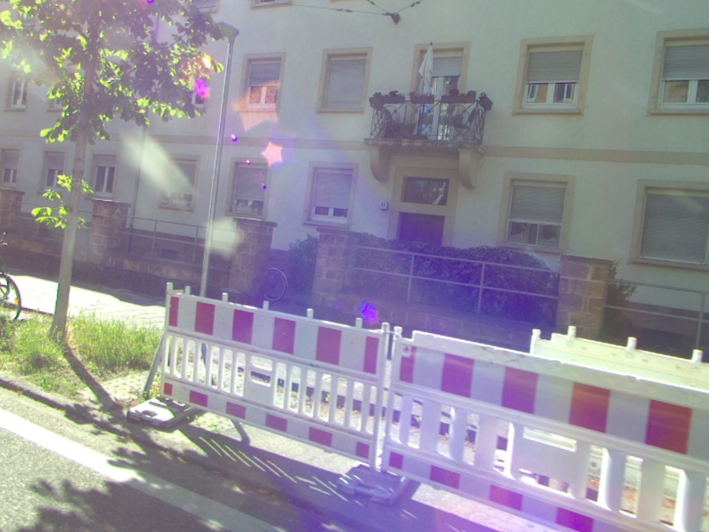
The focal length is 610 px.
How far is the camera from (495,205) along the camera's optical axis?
1462 centimetres

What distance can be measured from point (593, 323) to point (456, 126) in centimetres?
732

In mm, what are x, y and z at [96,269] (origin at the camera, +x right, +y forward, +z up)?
(-5169, 11788, -72)

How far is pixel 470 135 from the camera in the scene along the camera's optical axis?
46.2 ft

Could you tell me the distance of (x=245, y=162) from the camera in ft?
58.1

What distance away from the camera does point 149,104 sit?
273 inches

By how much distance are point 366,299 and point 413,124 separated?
7.05m

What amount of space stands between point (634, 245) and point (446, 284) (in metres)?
5.99

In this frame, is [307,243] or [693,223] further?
[307,243]

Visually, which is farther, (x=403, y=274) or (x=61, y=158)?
(x=61, y=158)

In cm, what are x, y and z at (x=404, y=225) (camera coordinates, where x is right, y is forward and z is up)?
(125, 1576, 100)

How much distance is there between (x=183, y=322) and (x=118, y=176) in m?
16.6

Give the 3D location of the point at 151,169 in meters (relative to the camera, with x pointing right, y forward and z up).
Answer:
(-6.69, 19.42, 3.05)

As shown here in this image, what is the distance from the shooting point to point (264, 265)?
10.5 metres

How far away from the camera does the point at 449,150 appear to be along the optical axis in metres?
14.4

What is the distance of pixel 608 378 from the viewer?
446cm

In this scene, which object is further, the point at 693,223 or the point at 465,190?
the point at 465,190

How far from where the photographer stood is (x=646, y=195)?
13.3 metres

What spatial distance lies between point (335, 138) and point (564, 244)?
6.37 metres

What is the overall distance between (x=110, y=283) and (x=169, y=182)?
824cm

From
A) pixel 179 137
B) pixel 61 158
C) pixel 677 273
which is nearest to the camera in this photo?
pixel 677 273

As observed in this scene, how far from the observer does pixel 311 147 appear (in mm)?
16777

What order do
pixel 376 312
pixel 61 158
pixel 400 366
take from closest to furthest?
pixel 400 366
pixel 376 312
pixel 61 158
